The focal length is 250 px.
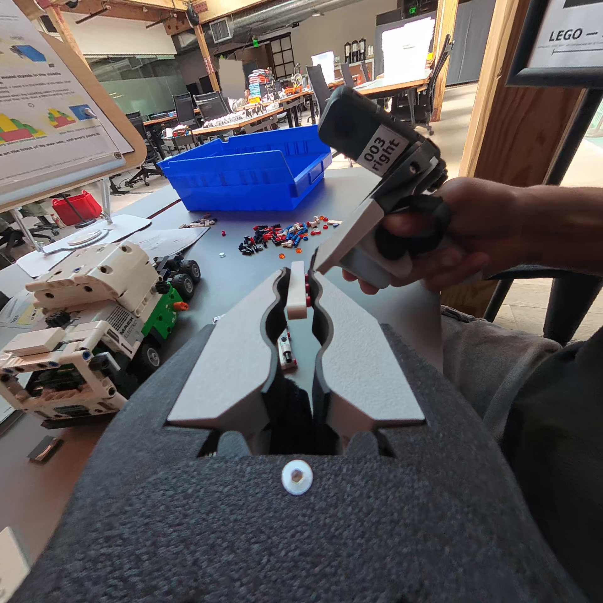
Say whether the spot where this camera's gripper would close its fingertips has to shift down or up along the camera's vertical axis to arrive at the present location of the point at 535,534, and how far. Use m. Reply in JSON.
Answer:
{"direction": "down", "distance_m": 0.057}

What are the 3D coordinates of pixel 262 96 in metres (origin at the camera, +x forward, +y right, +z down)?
(3.908, -0.609, -3.171)

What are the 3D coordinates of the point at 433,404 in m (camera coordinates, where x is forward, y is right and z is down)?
(0.068, 0.036, 0.028)

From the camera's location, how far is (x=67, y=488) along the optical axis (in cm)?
17.1

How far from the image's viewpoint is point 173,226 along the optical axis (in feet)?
1.686

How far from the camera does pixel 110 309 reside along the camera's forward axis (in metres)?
0.196

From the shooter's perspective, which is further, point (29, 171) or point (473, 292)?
point (473, 292)

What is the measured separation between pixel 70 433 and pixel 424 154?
1.115ft

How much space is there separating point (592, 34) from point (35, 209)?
13.950 feet

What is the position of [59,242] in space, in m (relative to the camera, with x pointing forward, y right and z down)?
(0.530, -0.507, -0.123)

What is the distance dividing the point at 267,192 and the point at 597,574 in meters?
0.524

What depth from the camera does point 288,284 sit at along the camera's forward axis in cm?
13.2

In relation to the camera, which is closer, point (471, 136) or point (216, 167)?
point (216, 167)

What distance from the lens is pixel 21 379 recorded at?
254 mm

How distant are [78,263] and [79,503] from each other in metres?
0.219

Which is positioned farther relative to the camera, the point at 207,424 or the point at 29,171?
the point at 29,171

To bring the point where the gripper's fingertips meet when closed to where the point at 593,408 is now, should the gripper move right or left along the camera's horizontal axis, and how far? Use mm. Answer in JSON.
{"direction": "right", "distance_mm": 210}

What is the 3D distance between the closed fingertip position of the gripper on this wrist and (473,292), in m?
0.916

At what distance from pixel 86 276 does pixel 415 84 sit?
9.406 feet

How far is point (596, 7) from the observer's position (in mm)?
352

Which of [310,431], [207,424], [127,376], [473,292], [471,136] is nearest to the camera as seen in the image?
[207,424]

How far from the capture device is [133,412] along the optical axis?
0.065m

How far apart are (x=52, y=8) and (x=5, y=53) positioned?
7.428 m

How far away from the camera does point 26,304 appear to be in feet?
1.079

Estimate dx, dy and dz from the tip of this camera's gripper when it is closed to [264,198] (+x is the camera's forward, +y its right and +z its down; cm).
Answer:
(32.0, -6.9, -17.8)

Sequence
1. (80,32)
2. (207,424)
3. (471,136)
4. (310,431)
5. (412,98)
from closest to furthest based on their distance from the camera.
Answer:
(207,424) < (310,431) < (471,136) < (412,98) < (80,32)

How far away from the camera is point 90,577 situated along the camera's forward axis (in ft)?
0.126
